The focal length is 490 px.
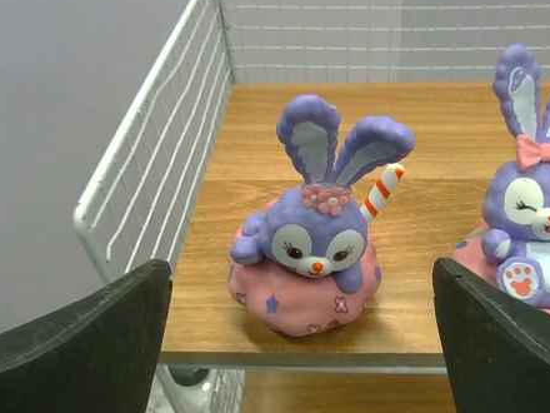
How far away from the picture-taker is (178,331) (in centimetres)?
18.6

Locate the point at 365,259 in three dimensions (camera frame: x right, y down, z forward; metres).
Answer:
(0.031, 0.018, 0.166)

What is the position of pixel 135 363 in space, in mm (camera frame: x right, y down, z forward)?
(-34, 38, 123)

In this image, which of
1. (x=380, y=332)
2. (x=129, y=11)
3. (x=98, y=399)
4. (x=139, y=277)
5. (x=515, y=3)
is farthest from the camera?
(x=515, y=3)

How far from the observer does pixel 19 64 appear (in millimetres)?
415

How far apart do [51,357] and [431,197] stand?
0.18 metres

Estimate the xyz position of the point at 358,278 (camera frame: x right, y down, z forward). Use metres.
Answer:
(0.028, 0.024, 0.163)

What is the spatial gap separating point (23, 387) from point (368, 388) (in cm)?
29.0

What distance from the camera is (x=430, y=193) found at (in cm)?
22.7

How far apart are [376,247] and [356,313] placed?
0.04m

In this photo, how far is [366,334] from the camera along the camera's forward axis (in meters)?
0.18

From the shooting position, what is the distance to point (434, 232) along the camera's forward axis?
20.9cm

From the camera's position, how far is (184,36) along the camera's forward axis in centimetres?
22.9

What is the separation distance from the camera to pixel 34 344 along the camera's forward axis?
0.291 ft

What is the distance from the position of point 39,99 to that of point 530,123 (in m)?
0.40

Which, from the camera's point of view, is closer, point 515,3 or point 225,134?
point 225,134

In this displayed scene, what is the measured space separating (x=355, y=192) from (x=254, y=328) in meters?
0.08

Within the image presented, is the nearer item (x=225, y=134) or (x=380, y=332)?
(x=380, y=332)

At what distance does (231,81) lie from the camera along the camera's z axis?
31.7cm

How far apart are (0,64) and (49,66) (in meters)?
0.04

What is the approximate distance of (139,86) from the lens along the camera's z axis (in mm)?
497

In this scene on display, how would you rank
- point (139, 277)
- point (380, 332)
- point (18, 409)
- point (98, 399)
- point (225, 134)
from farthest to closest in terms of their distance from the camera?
point (225, 134) > point (380, 332) > point (139, 277) > point (98, 399) > point (18, 409)

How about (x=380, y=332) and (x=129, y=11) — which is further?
(x=129, y=11)
